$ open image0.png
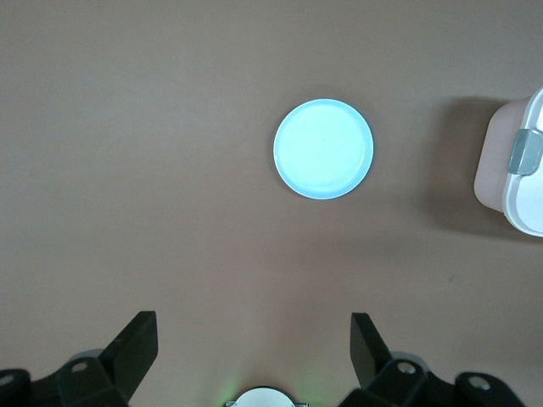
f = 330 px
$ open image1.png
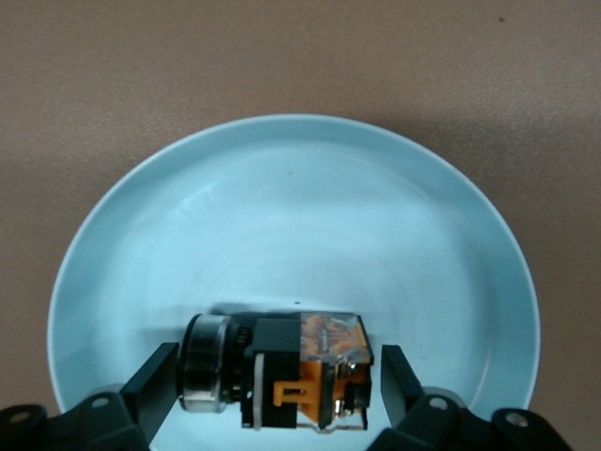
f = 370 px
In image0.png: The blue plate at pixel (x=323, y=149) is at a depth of 24.6 inches.
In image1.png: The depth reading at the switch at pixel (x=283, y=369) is 4.8 inches.
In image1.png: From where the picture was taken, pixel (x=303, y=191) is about 5.4 inches away.
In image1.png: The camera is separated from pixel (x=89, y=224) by 4.9 inches.
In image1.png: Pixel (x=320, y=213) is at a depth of 5.5 inches.
